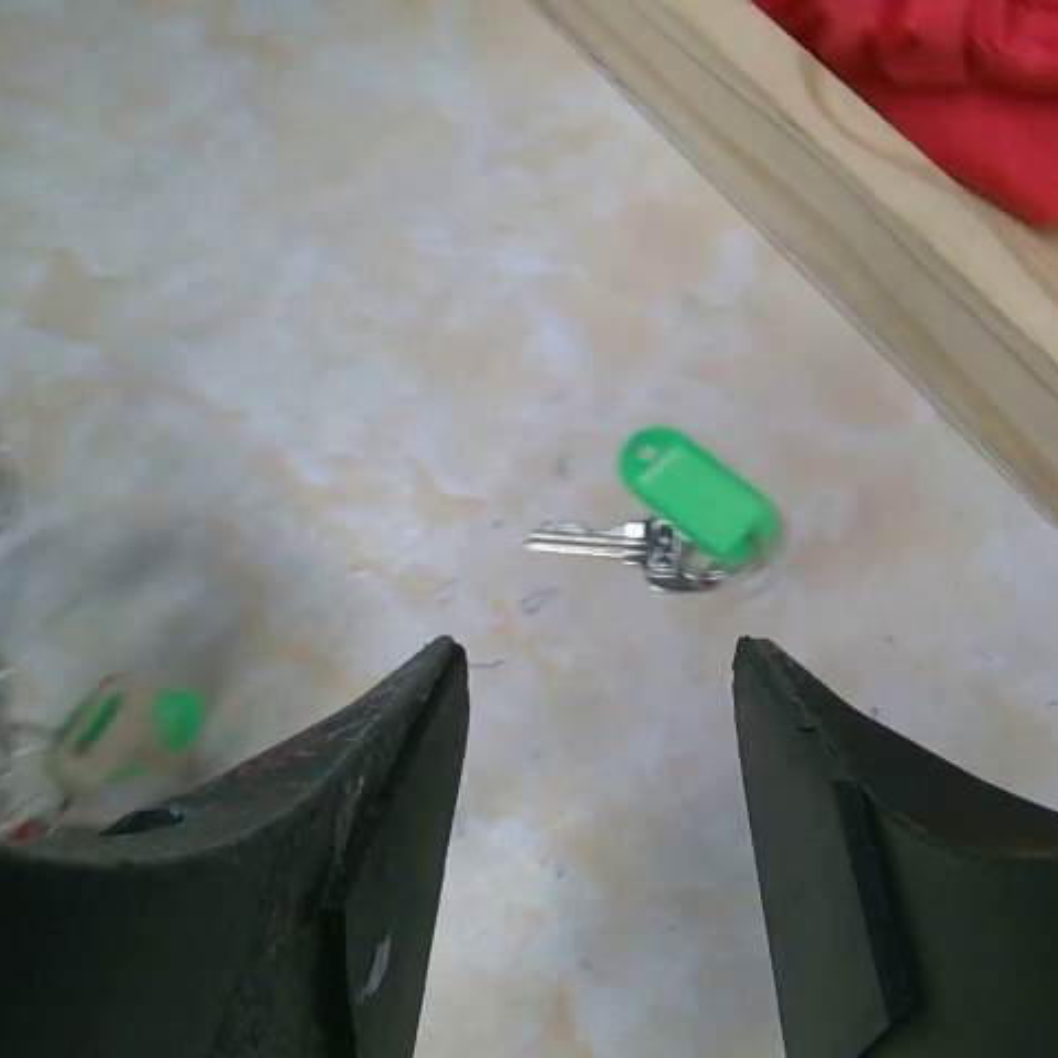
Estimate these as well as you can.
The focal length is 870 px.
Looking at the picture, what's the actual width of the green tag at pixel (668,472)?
Approximately 21 mm

